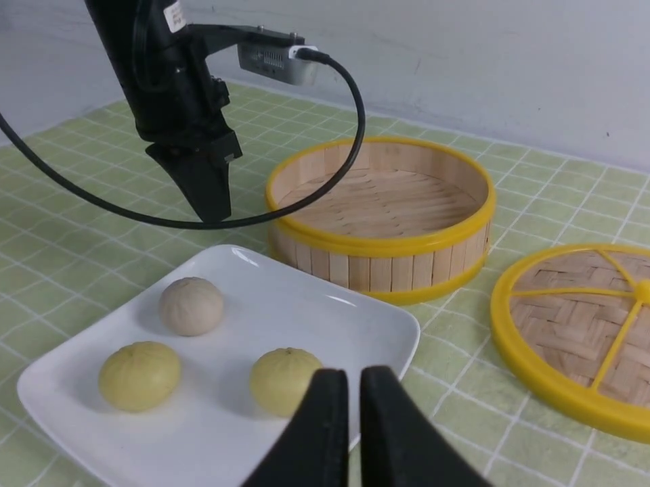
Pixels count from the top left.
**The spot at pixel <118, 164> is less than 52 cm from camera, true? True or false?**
false

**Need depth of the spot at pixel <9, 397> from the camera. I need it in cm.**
46.5 cm

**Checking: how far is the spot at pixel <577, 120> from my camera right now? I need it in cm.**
75.9 cm

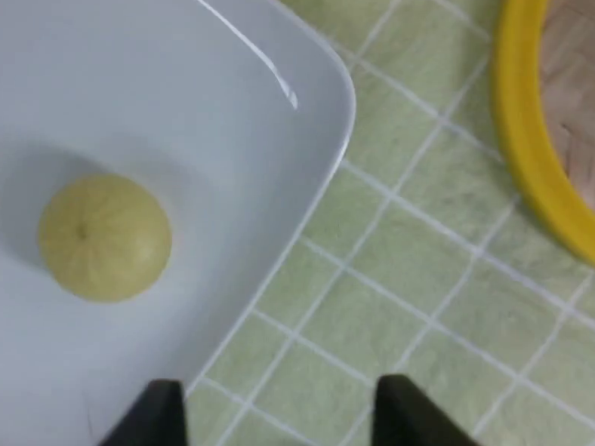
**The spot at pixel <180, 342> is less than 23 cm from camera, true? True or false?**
false

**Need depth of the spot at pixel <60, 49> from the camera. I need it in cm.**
29.3 cm

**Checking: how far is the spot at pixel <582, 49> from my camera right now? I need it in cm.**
29.1 cm

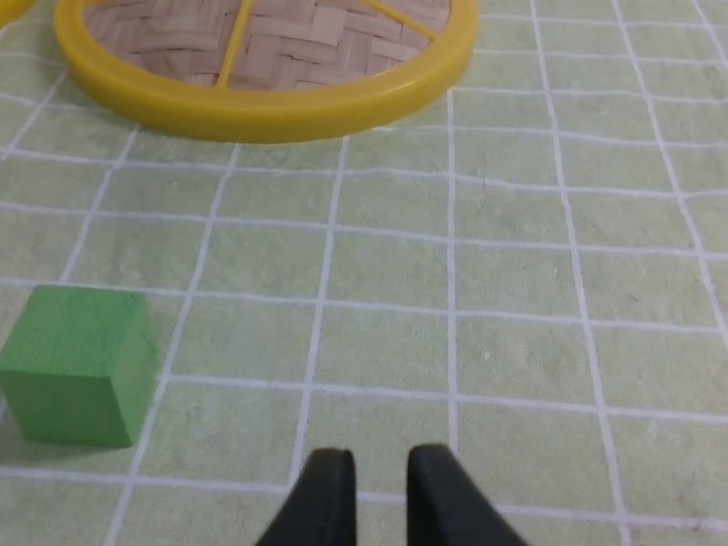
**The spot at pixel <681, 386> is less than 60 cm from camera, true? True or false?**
true

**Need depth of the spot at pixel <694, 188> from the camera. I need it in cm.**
36.2 cm

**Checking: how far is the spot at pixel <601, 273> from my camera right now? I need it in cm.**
32.1 cm

